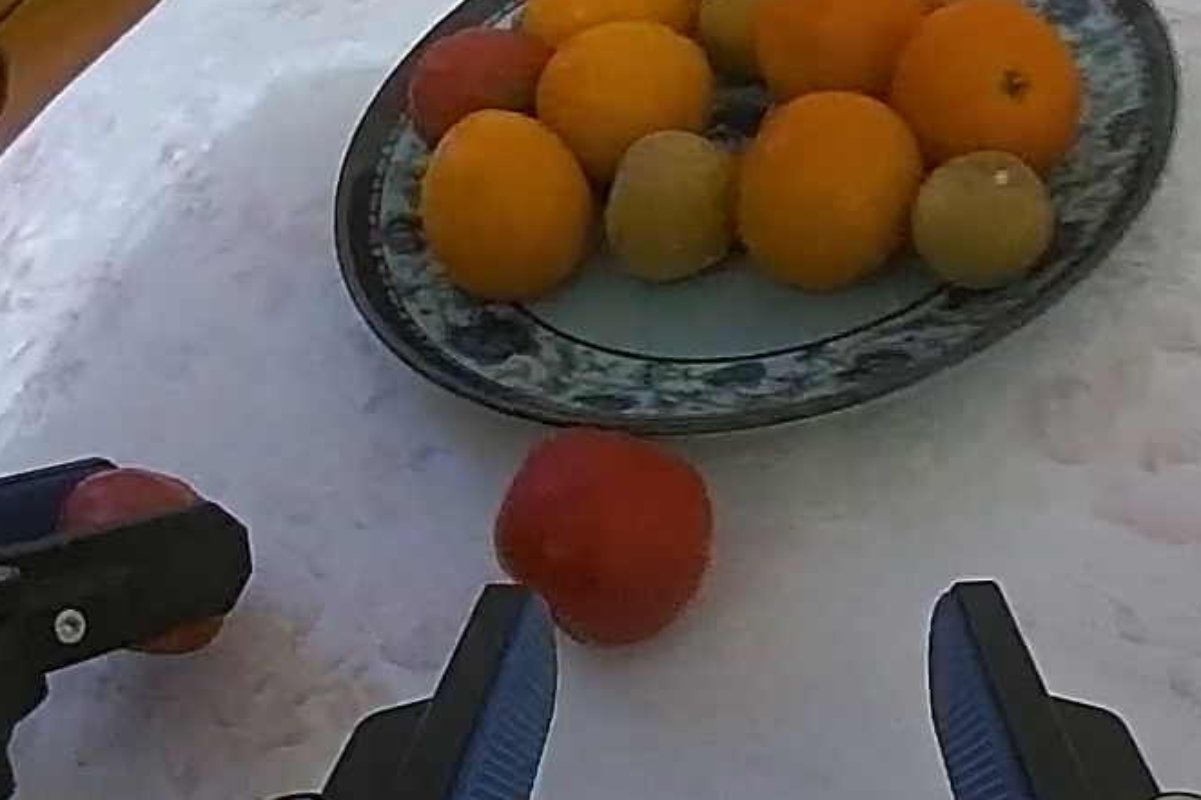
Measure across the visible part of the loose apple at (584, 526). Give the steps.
True size ≈ 3.2 cm
Endpoints: (507, 488), (703, 586)
Size in the image = √((703 - 507)² + (586 - 488)²) = 219 px
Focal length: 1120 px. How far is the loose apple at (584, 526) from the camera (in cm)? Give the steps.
Distance = focal length · true size / size in the image = 1120 · 3.2 / 219 = 16.4 cm
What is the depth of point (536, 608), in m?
0.114
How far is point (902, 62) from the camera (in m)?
0.199
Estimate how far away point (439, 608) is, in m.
0.179
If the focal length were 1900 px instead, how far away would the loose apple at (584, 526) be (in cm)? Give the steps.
Distance = focal length · true size / size in the image = 1900 · 3.2 / 219 = 27.8 cm
